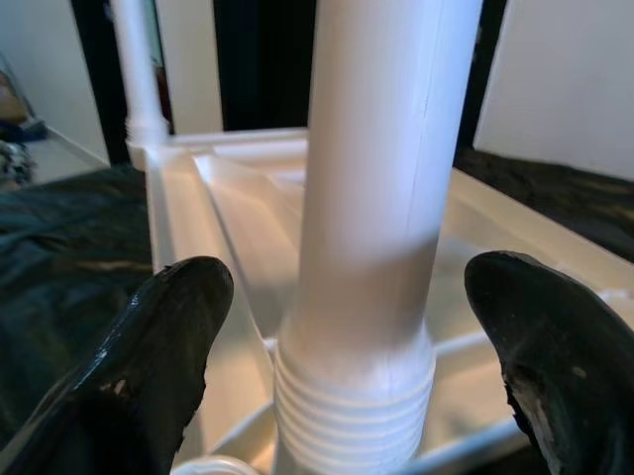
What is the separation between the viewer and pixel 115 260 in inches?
13.23

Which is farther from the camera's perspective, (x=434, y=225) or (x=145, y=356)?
(x=434, y=225)

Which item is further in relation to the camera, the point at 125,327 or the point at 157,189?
the point at 157,189

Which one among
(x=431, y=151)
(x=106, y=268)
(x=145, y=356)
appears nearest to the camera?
(x=145, y=356)

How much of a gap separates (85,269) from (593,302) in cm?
34.9

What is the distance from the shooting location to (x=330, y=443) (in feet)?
0.340

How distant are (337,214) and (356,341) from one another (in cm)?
3.2

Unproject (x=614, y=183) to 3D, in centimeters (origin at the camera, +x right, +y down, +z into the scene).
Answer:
(41.1, -6.9, 54.7)

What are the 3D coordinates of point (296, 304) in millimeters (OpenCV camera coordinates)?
(-6, 19, 107)

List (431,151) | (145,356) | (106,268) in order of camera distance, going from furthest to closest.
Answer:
(106,268) > (431,151) > (145,356)

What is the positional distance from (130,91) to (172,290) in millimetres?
493

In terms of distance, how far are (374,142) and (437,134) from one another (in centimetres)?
1.4

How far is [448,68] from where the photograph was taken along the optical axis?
3.21 inches

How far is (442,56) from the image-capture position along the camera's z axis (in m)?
0.080

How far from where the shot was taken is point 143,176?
0.504 meters

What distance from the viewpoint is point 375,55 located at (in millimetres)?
79

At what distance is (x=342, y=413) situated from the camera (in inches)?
3.96

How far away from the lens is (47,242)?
0.356m

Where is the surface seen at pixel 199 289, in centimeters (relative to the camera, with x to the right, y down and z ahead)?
(-2.5, 1.2, 8.3)

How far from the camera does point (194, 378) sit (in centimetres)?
7.9

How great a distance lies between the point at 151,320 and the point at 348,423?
60mm

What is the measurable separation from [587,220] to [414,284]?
18.06 inches

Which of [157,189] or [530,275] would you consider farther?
[157,189]
